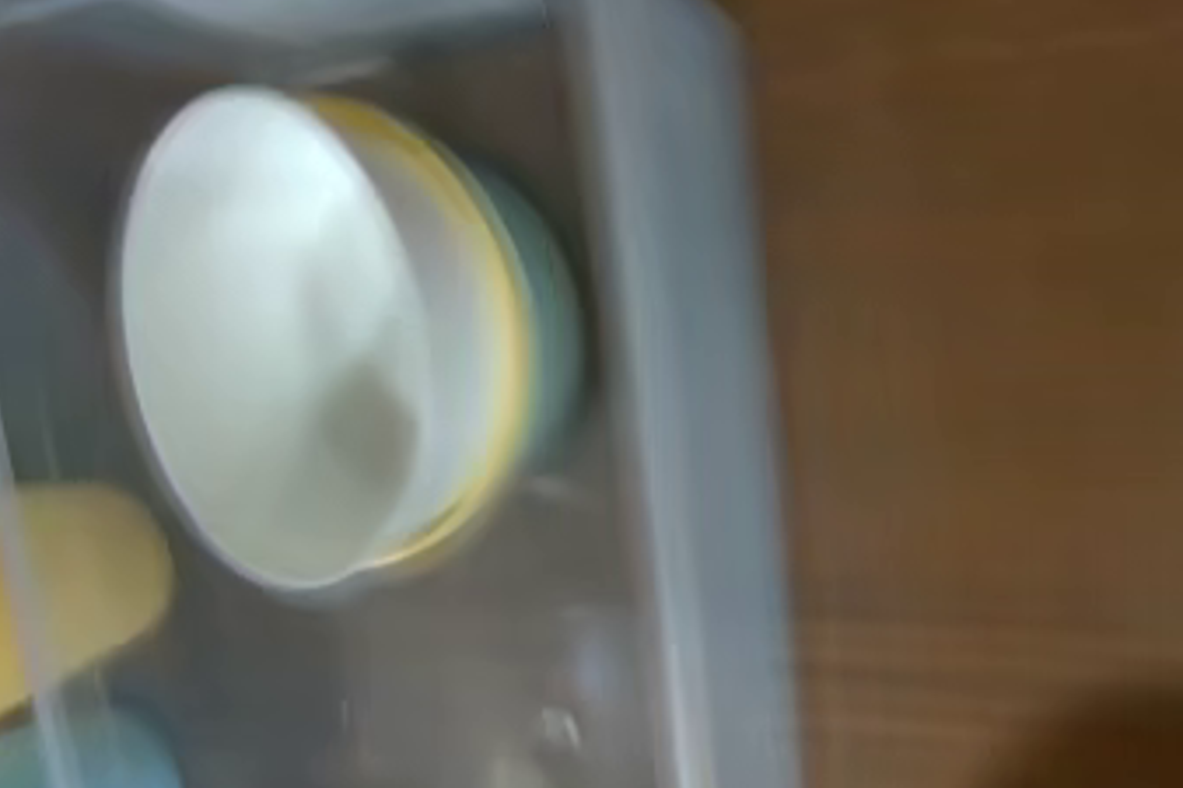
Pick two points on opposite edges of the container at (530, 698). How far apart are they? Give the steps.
True span ≈ 21.7 cm
Opposite edges: (2, 545), (775, 469)
Span in pixels = √((775 - 2)² + (545 - 469)²) = 777 px
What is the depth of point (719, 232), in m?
0.292
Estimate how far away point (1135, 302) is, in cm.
28.0
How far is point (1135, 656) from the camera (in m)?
0.299
